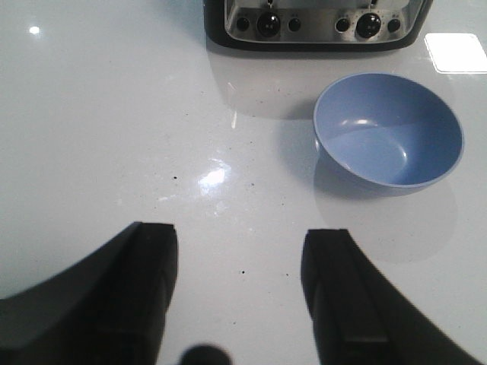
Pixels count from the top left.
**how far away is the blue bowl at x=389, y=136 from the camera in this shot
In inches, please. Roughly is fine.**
~16 in

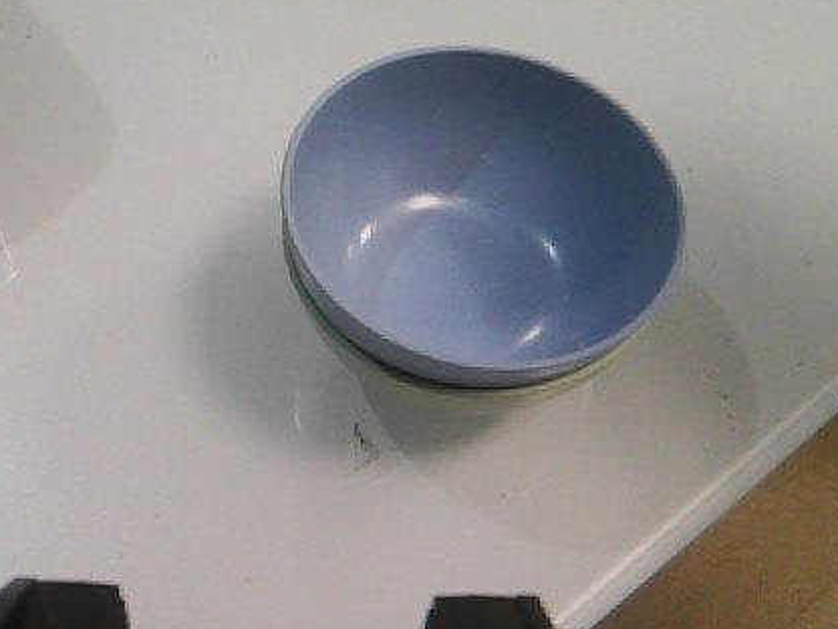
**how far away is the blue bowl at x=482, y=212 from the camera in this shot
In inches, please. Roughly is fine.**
~15 in

